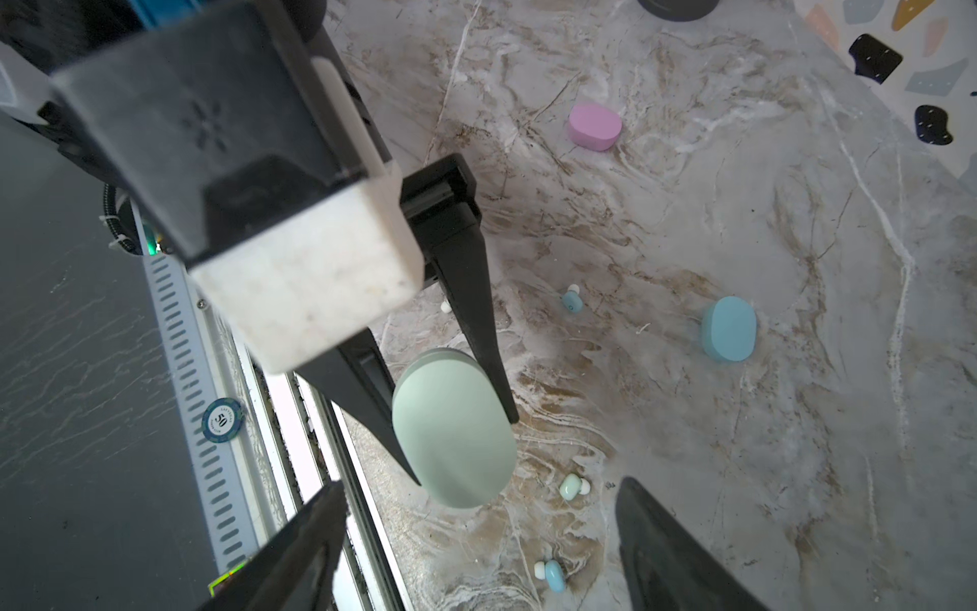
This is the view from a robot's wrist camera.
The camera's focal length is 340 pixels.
1. is the closed pink case at column 594, row 126 too wide for a gripper opening of 80 mm?
1) Yes
2) No
2)
2. To reach the closed pink case at column 594, row 126 in this image, which way should the closed blue case at column 728, row 329 go vertically?
1) down
2) up
2)
3. select left or right: which way must the closed blue case at column 728, row 329 move to be horizontally centred in the image?
1) right
2) left
2)
